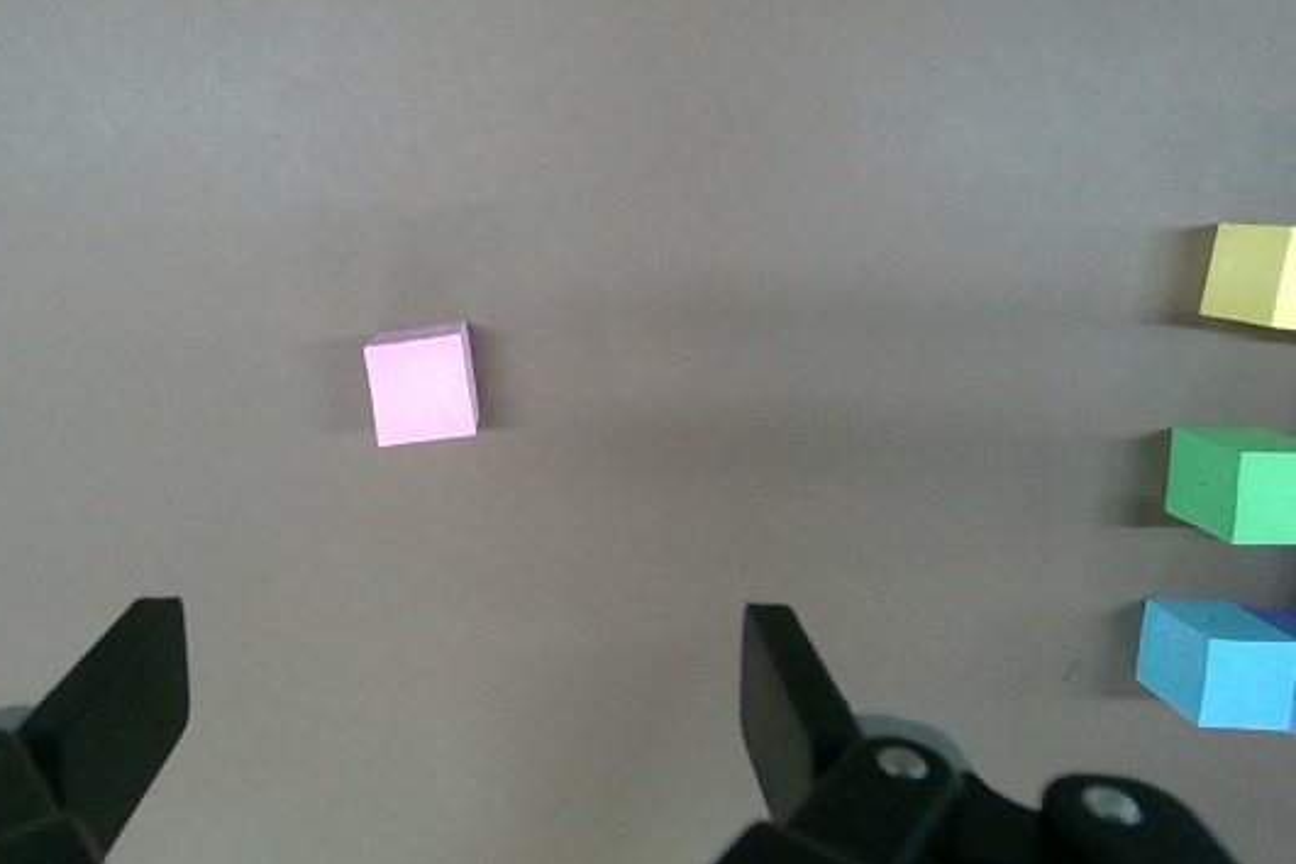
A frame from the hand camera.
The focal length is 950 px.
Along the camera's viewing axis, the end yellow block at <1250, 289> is 0.580 meters out.
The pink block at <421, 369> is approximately 0.060 meters in width.
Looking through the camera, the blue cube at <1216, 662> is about 0.592 meters away.
